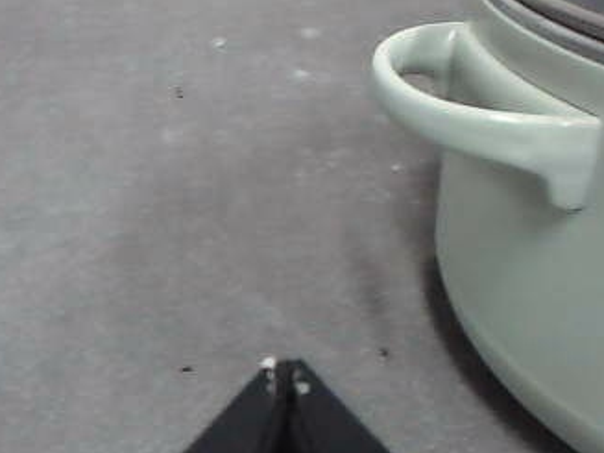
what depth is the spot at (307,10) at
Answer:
24.5 in.
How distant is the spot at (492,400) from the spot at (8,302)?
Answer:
7.8 in.
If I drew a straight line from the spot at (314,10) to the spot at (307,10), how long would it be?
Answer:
0.2 in.
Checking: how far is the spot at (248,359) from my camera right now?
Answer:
12.3 in.
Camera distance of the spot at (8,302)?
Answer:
13.7 in.
